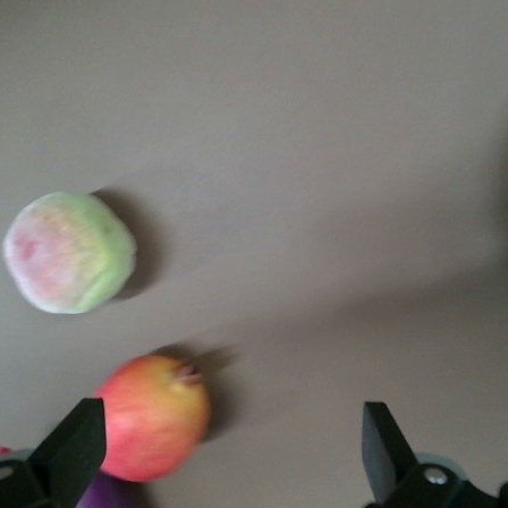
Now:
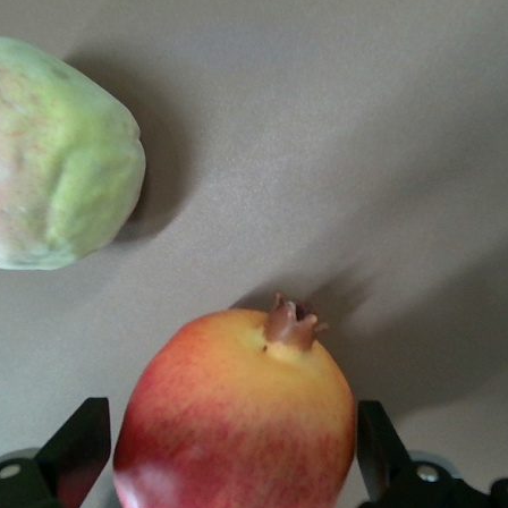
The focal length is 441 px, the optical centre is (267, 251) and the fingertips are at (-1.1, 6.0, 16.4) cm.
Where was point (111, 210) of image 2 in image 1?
[111, 294]
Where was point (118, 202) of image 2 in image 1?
[115, 291]
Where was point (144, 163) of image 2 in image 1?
[133, 269]
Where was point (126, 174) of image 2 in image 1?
[123, 279]
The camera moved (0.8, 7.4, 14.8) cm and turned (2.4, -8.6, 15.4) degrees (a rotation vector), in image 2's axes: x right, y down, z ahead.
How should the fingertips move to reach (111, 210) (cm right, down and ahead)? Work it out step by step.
Match in image 1: (111, 294)
Lens distortion: small
Corrected for the turn = (111, 294) rotated by (-2.4, 8.6, -15.4) degrees = (199, 341)
Parallax in y = 341 − 210 = 131 px
Pixels from centre = 341 − 251 = 90 px
Depth = (focal length × move down − pixels from centre × move ahead) ÷ parallax = (441 × 7.4 − 90 × 14.8) ÷ 131 = (3263.4 − 1332) ÷ 131 = 1931.4 ÷ 131 = 14.7 cm
Right of the camera = (x − centre x) × depth ÷ focal length = (111 − 267) × 14.7 ÷ 441 = -5.2 cm
Down from the camera = (y − centre y) × depth ÷ focal length = (210 − 251) × 14.7 ÷ 441 = -1.4 cm
Offset = (right, down, depth) − fingertips = (-5.2, -1.4, 14.7) − (-1.1, 6.0, 16.4) = (-4.1, -7.4, -1.7) cm
Between the fingers? no
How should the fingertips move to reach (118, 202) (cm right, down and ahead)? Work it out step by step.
Match in image 1: (115, 291)
Lens distortion: small
Corrected for the turn = (115, 291) rotated by (-2.4, 8.6, -15.4) degrees = (202, 337)
Parallax in y = 337 − 202 = 135 px
Pixels from centre = 337 − 251 = 86 px
Depth = (focal length × move down − pixels from centre × move ahead) ÷ parallax = (441 × 7.4 − 86 × 14.8) ÷ 135 = (3263.4 − 1272.8) ÷ 135 = 1990.6 ÷ 135 = 14.7 cm
Right of the camera = (x − centre x) × depth ÷ focal length = (118 − 267) × 14.7 ÷ 441 = -5.0 cm
Down from the camera = (y − centre y) × depth ÷ focal length = (202 − 251) × 14.7 ÷ 441 = -1.6 cm
Offset = (right, down, depth) − fingertips = (-5.0, -1.6, 14.7) − (-1.1, 6.0, 16.4) = (-3.9, -7.6, -1.7) cm
Between the fingers? no
